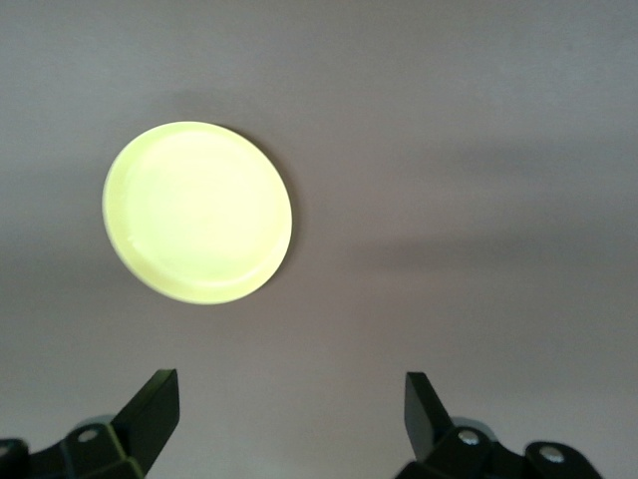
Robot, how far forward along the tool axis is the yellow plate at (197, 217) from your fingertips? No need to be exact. 24 centimetres forward.
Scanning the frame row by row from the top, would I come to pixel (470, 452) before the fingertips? No.
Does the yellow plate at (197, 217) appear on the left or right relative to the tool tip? I'm going with left.
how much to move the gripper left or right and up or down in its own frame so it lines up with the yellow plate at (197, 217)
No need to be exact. The gripper should go 11 centimetres left and 6 centimetres up.
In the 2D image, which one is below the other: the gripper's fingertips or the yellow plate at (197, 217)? The gripper's fingertips appear below the yellow plate at (197, 217) in the 2D image.
